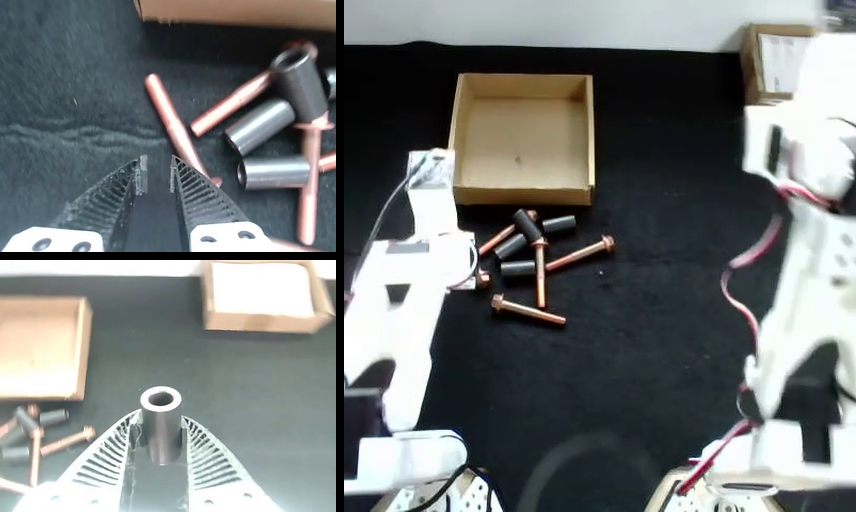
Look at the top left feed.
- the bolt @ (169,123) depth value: 12.6 cm.
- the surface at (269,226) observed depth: 13.8 cm.
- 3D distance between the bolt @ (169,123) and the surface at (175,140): 1.0 cm.
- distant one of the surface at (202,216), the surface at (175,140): The surface at (175,140).
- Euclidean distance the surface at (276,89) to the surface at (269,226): 7.9 cm.
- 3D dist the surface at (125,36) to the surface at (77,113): 5.0 cm.
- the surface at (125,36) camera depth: 13.1 cm.
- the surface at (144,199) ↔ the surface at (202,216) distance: 5.8 cm.
